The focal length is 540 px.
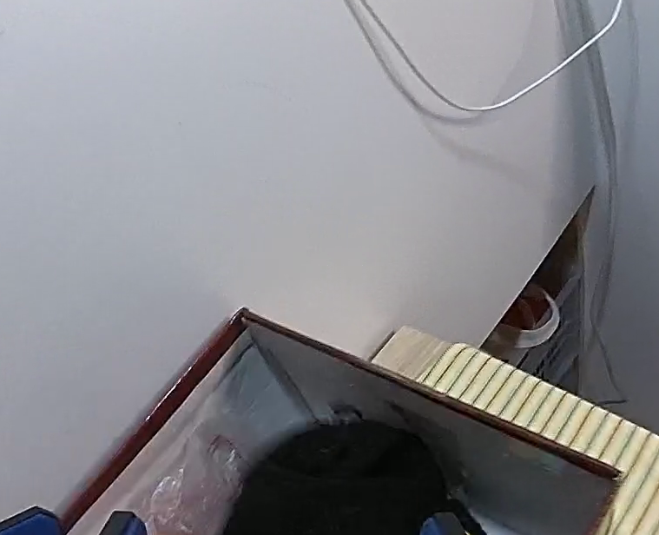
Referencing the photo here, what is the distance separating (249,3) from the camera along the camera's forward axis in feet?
0.732

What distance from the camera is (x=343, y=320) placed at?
32.1 centimetres

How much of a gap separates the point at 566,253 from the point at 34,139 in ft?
1.994

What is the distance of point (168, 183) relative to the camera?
22.1cm

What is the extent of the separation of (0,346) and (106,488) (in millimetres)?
83

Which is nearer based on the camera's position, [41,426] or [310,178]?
[41,426]

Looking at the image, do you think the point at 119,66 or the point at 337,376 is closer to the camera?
the point at 119,66

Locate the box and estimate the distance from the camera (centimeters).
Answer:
(414, 393), 18.7 centimeters

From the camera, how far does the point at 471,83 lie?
35.0cm

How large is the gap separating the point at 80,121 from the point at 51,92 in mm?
17

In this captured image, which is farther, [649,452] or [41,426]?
[649,452]

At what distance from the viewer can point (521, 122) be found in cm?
41.0

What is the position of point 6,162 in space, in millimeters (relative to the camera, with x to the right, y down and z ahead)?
(-115, -44, 169)

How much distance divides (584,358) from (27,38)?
32.00 inches

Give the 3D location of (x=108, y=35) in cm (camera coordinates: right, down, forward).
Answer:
(-8.2, -9.5, 18.4)

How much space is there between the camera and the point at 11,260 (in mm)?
179

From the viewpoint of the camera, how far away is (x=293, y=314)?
0.955ft

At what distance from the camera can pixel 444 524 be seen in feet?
0.333
